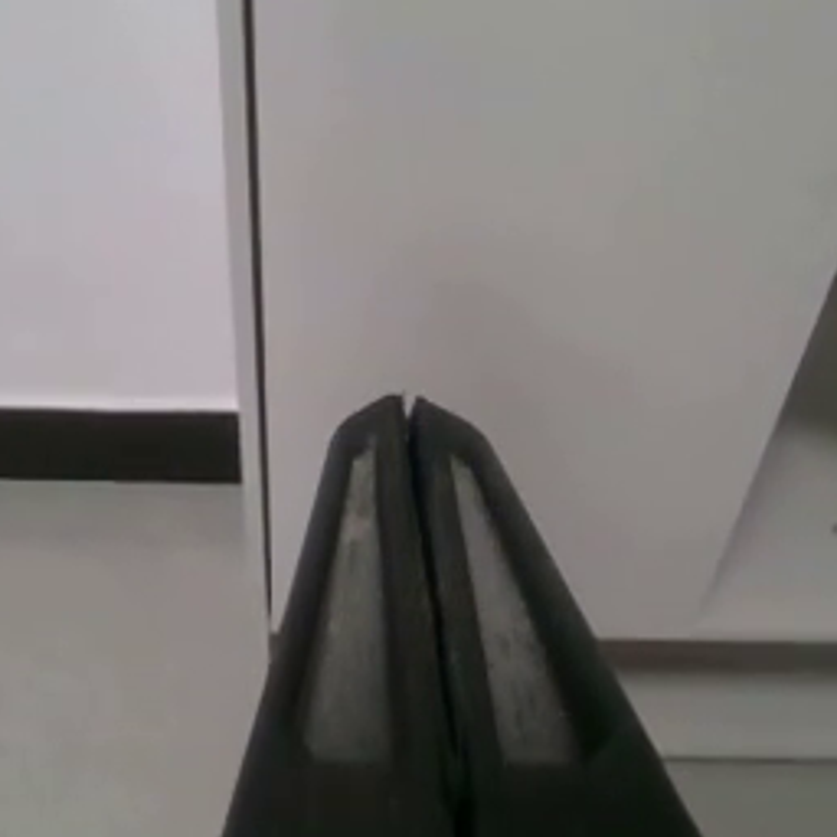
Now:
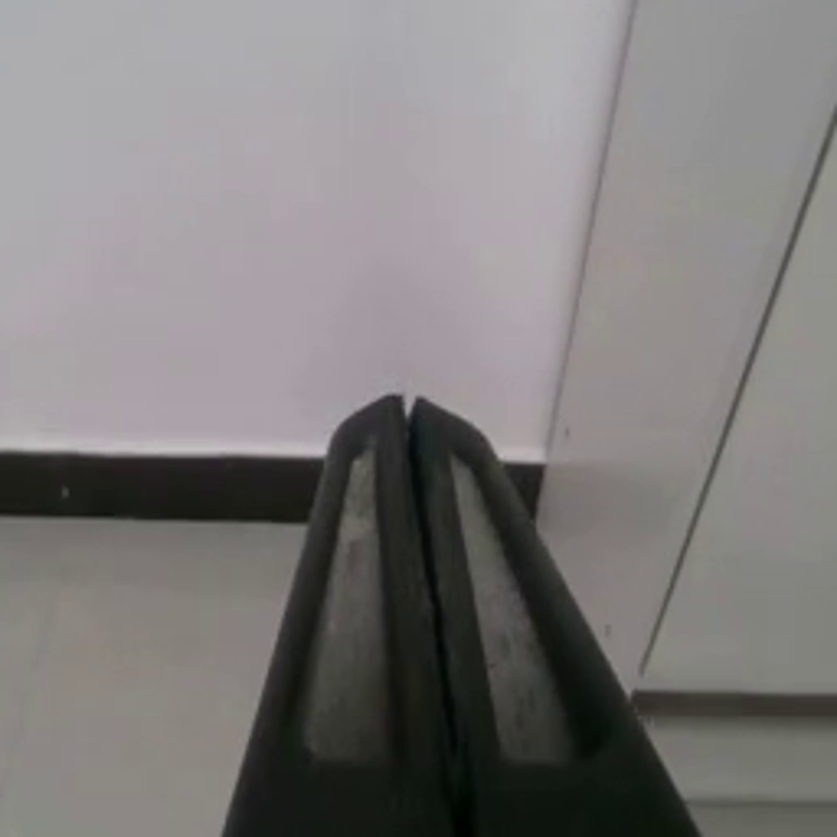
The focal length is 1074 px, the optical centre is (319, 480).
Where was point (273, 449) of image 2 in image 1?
out of view
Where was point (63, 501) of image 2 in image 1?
out of view
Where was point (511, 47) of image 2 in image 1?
out of view
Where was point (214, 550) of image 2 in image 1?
out of view
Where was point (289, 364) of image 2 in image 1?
out of view
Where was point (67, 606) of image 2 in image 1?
out of view
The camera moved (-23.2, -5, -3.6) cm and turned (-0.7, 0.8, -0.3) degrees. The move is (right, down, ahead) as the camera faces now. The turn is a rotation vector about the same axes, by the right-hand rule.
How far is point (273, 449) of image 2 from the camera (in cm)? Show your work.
Match in image 1: out of view, so can't triangulate
Estimated depth ≈ 86.6 cm
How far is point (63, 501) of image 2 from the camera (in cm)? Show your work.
Match in image 1: out of view, so can't triangulate
Estimated depth ≈ 88.9 cm
